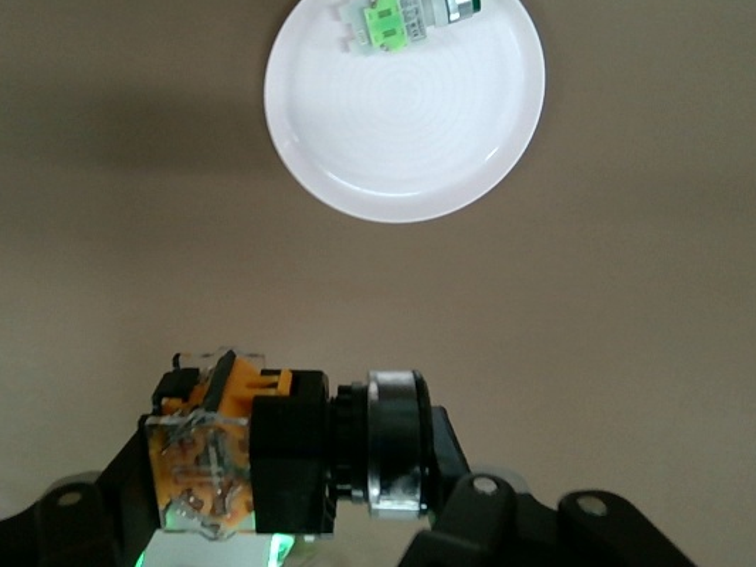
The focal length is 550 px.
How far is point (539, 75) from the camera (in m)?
0.35
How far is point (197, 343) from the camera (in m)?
0.50
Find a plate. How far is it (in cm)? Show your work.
Pixel: (403, 135)
Opposite edges: (265, 86), (543, 86)
Apparent span = 543 − 265 = 278 px
Physical span ≈ 18.1 cm
Depth = focal length × physical span / apparent span = 550 × 18.1 / 278 = 35.8 cm
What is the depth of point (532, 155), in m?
0.40
